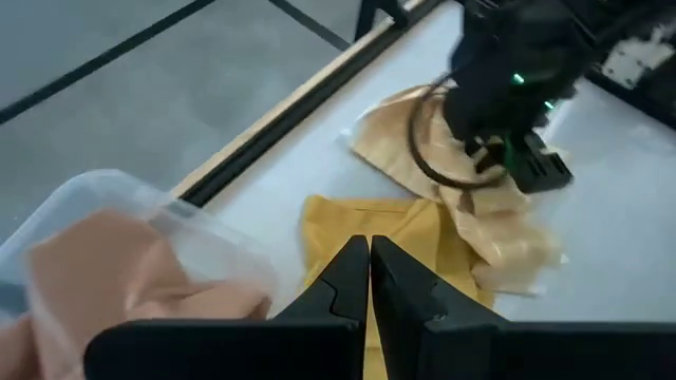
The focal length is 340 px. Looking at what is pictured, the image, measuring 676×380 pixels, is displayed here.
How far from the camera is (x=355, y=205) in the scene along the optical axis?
0.418 meters

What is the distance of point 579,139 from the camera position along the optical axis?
503mm

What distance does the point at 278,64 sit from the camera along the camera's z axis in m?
1.618

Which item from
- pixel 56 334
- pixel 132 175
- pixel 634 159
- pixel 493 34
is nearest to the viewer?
pixel 56 334

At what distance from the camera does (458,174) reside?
390 millimetres

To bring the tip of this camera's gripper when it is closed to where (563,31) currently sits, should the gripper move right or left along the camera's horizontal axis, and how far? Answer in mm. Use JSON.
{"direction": "right", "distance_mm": 152}

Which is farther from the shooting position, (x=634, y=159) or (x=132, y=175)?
(x=132, y=175)

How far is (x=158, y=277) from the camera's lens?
0.824ft

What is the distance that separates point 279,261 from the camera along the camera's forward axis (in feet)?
1.263

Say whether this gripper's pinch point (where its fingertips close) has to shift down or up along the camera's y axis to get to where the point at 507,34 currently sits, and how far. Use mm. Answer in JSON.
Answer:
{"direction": "up", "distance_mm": 136}

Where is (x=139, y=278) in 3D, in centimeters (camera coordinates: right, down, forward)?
(-14.3, 6.1, 24.2)

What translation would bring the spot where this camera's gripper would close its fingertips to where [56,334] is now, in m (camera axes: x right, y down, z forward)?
(-0.180, 0.065, 0.093)

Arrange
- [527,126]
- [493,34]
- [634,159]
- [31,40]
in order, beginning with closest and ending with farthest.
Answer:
[493,34] → [527,126] → [634,159] → [31,40]

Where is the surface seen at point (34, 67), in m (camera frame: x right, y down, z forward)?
(-1.336, -0.550, 1.476)

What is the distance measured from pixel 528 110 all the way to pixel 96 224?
1.186 ft

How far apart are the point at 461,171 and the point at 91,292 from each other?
356 mm

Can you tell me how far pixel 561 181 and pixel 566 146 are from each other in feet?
0.708

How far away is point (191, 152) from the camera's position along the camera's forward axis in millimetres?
1368

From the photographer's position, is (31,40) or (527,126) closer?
(527,126)

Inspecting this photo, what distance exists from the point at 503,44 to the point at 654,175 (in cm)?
41.1

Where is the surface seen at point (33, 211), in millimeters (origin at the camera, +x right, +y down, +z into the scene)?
(-1094, 66, 1203)

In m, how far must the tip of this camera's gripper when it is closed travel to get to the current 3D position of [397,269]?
0.031

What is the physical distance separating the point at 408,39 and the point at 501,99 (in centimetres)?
33.2

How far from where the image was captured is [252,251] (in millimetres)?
387

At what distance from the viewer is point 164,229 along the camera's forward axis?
38.5 centimetres

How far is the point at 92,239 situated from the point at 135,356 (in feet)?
0.821

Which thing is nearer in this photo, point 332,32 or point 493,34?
point 493,34
